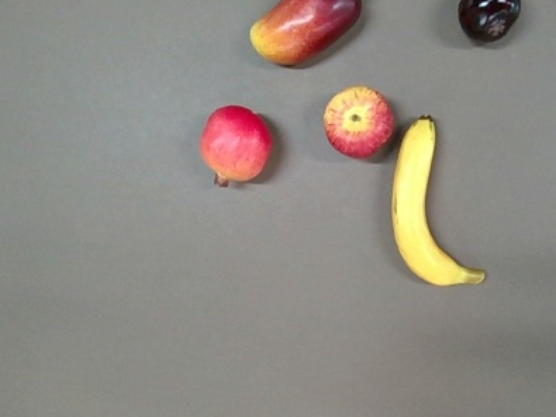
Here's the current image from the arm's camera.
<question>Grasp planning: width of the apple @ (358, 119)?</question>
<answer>7.1 centimeters</answer>
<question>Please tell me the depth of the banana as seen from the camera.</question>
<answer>59.4 centimeters</answer>
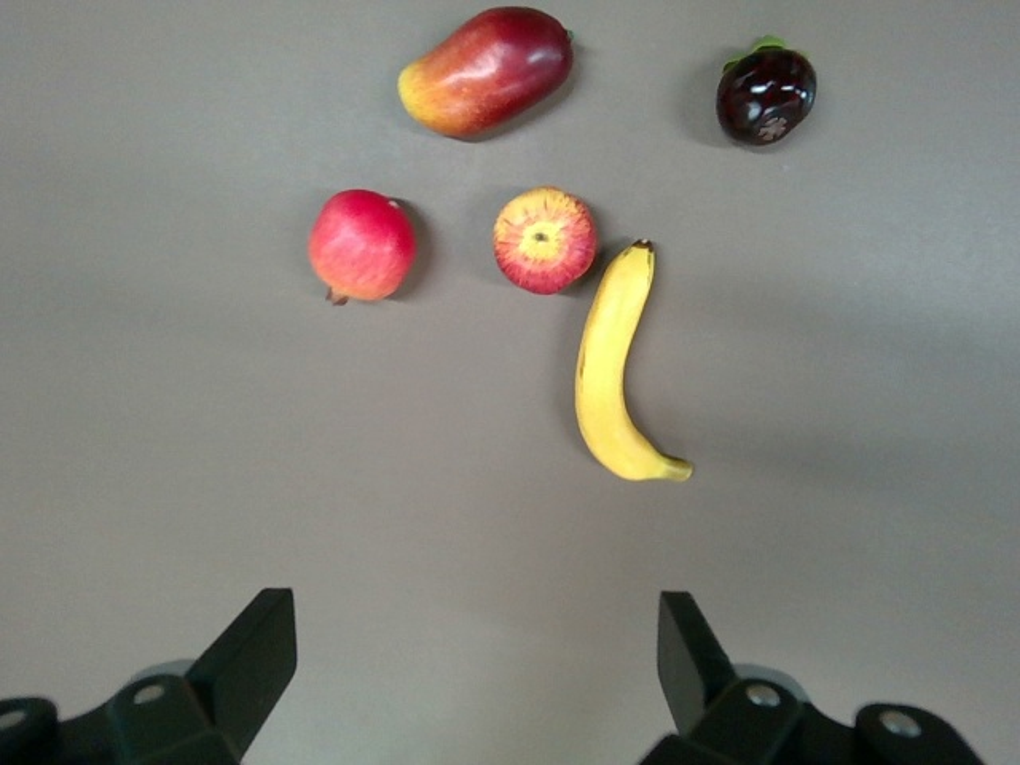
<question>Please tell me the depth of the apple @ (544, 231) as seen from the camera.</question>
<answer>41.3 centimeters</answer>
